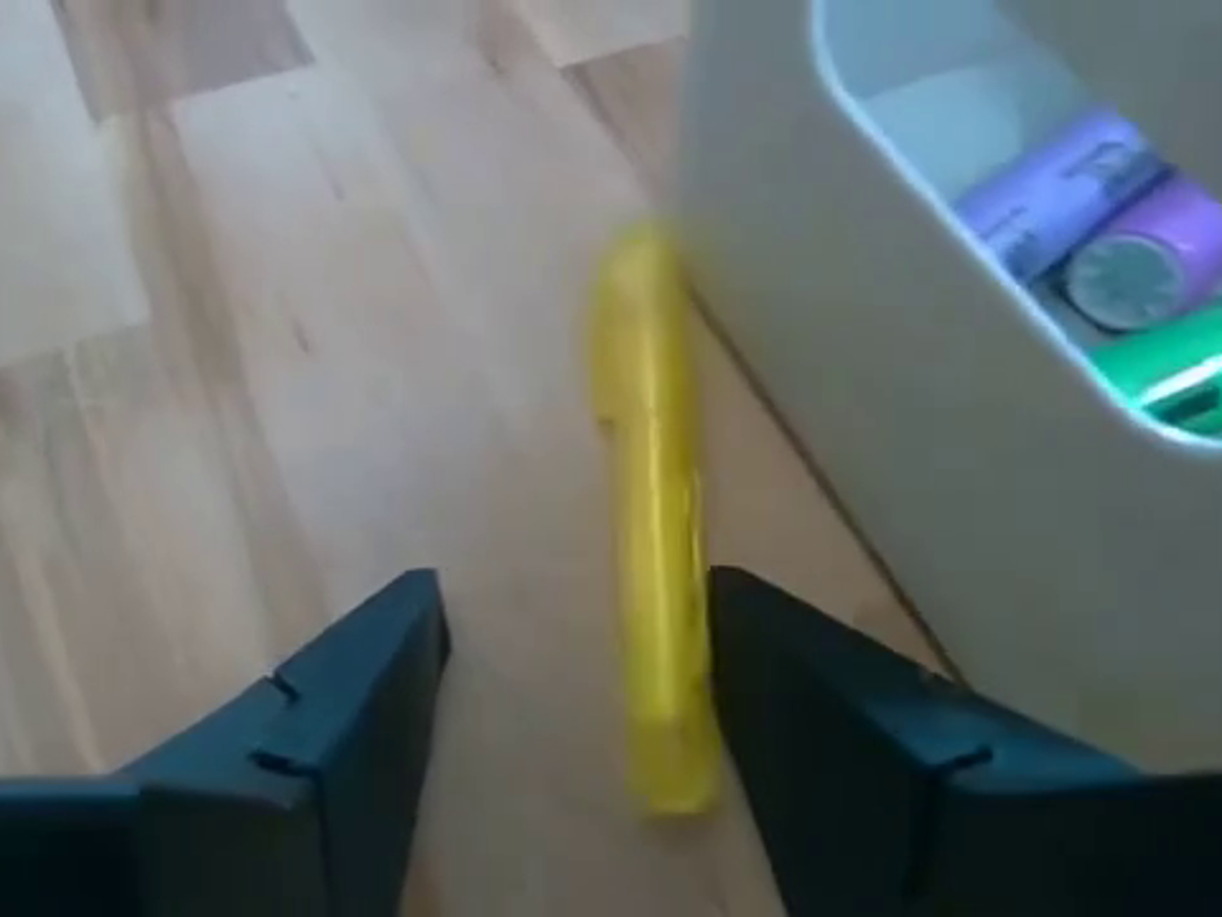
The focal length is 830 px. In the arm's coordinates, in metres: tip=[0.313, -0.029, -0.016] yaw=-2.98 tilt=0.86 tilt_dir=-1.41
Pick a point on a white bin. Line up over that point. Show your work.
White bin: pixel (869, 383)
Spot straight below the gripper: (579, 612)
Offset right in the image ≈ 0.034 m
Offset up in the image ≈ 0.020 m
Image right, in the arm's axes = (cos(yaw), sin(yaw)) = (cos(-2.98), sin(-2.98)) = (-0.987, -0.161)
Image up, in the arm's axes = (-sin(yaw), cos(yaw)) = (0.161, -0.987)
Move = offset right × image right + offset up × image up = 0.034 × (-0.987, -0.161) + 0.020 × (0.161, -0.987) = (-0.030, -0.025) m
Target = tip + move = (0.313, -0.029) + (-0.030, -0.025) = (0.283, -0.054) m
Distance to move = √((-0.030)² + (-0.025)²) = 0.039 m
Lined up already (within 0.02 m)? 0.039 ≥ 0.02, so no
